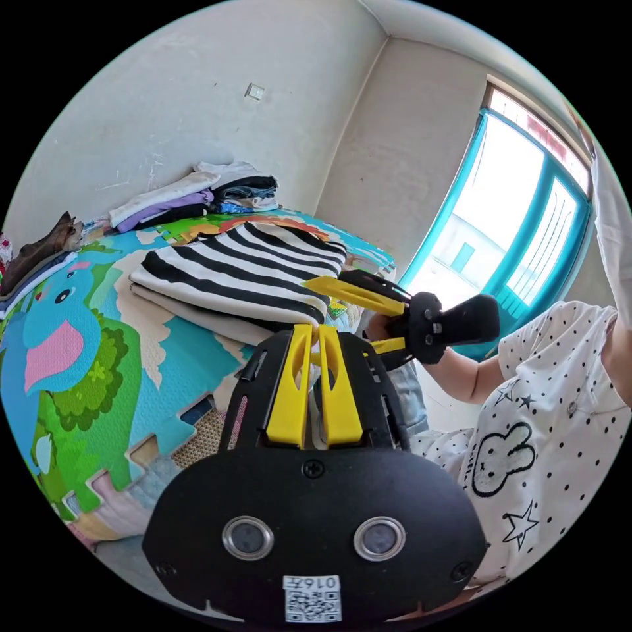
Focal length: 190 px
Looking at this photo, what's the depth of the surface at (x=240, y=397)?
72 mm
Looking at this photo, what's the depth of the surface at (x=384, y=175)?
1474 mm
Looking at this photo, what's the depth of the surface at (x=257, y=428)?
62 mm
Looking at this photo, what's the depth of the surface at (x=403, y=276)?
1955 mm
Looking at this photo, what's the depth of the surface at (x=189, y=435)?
160 mm
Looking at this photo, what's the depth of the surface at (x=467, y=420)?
1212 mm
